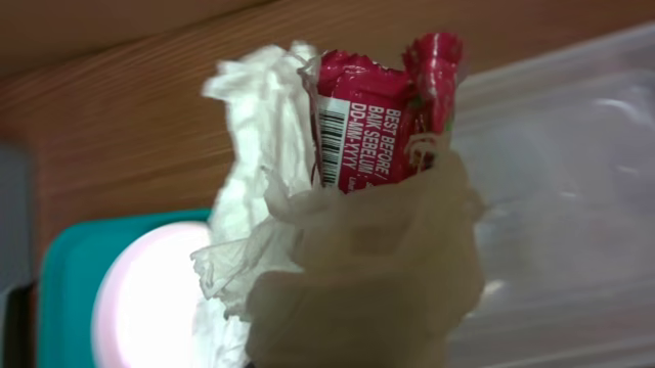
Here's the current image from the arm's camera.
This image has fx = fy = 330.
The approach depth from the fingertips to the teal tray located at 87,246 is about 0.228 meters.
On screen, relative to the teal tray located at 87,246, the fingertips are lower.
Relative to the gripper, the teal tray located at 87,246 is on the left.
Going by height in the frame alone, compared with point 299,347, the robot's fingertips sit higher.
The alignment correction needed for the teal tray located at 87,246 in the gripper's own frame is 0.264 meters to the left and 0.145 meters down.
